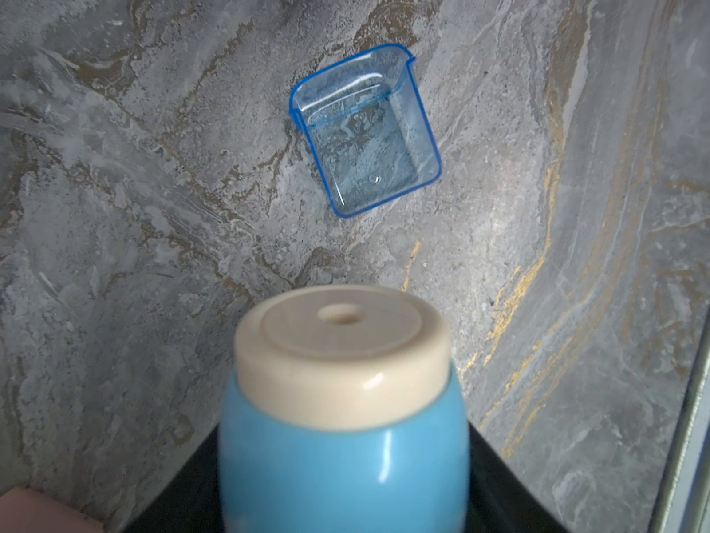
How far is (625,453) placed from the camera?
0.532 feet

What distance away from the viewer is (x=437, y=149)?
14.9 cm

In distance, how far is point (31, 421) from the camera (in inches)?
6.14

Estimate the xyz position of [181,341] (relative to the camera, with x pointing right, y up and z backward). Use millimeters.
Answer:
(-90, -36, -154)

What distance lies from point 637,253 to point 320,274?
16.2cm

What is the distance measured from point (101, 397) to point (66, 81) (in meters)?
0.153

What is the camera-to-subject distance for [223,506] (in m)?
0.066

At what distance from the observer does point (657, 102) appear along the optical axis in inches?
5.90

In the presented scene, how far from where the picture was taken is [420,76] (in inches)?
5.76

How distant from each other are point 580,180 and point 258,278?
17.1 cm

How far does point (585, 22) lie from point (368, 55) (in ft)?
0.360

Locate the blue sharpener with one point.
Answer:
[343,415]

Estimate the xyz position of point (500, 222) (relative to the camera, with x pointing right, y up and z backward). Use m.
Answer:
(0.074, 0.021, -0.153)

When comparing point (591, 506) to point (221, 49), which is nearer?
point (221, 49)

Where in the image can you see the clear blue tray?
(366, 133)

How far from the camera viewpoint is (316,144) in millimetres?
148

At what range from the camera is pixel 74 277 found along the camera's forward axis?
151mm
